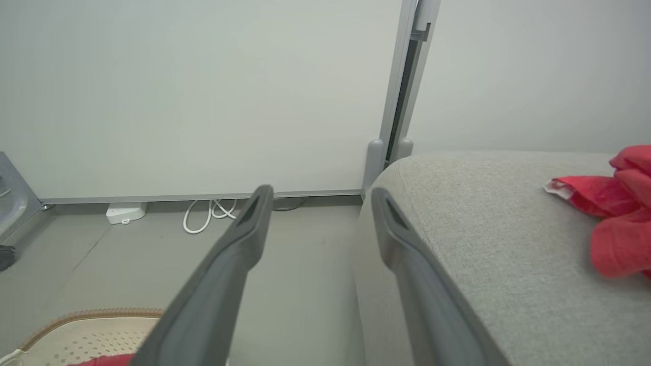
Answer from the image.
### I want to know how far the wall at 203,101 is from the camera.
53.5 centimetres

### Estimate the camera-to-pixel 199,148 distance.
59.9 centimetres

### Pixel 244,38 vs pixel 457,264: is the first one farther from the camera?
yep

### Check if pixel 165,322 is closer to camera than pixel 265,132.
yep

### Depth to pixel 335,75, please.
52.9 centimetres

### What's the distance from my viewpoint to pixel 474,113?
60.9 centimetres

